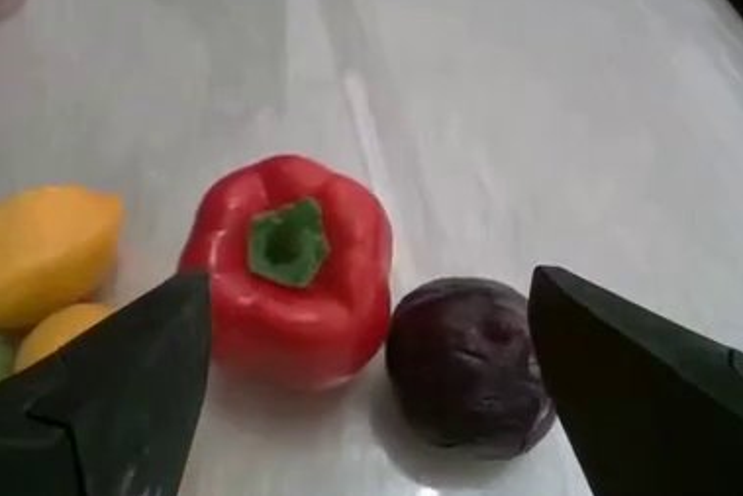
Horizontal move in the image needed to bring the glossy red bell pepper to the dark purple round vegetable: right.
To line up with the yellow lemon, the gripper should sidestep left.
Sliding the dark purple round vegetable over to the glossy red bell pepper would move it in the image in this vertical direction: up.
